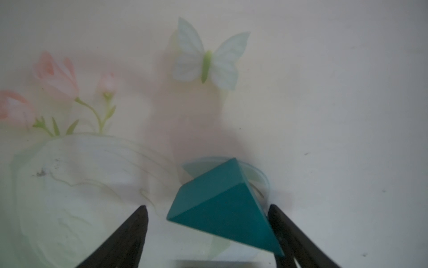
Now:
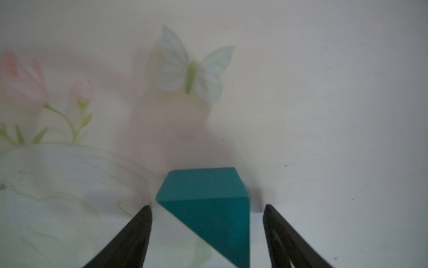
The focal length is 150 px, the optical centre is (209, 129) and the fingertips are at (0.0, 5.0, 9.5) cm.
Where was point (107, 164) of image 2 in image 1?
[131, 153]
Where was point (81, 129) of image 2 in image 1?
[107, 120]
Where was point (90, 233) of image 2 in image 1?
[115, 218]
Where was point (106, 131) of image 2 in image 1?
[129, 122]
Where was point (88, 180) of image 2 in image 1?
[114, 168]
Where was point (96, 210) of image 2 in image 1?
[121, 196]
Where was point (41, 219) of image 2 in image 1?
[74, 204]
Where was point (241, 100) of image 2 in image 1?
[256, 87]
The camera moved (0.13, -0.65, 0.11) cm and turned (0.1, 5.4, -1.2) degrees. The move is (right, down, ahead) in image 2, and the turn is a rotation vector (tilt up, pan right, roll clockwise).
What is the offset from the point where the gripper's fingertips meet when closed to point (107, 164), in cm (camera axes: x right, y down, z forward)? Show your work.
In image 1: (131, 153)
Lens distortion: small, but non-square pixels can throw off triangulation
Depth ≈ 9.3 cm
Right of the camera ≈ -6.3 cm
Down from the camera ≈ 2.0 cm
From the fingertips = (right, down, depth) − fingertips = (-6.3, 2.0, 9.3) − (0.0, 5.0, 9.5) = (-6.3, -3.0, -0.2) cm
Is that point where the fingertips would close? no
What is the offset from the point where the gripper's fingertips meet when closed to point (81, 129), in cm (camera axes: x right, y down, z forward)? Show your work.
In image 1: (107, 120)
Lens distortion: small, but non-square pixels can throw off triangulation
Depth ≈ 8.9 cm
Right of the camera = (x − centre x) × depth / focal length = (81 − 209) × 8.9 / 150 = -7.6 cm
Down from the camera = (y − centre y) × depth / focal length = (129 − 129) × 8.9 / 150 = 0.0 cm
From the fingertips = (right, down, depth) − fingertips = (-7.6, 0.0, 8.9) − (0.0, 5.0, 9.5) = (-7.6, -5.0, -0.6) cm
Is that point where the fingertips would close? no
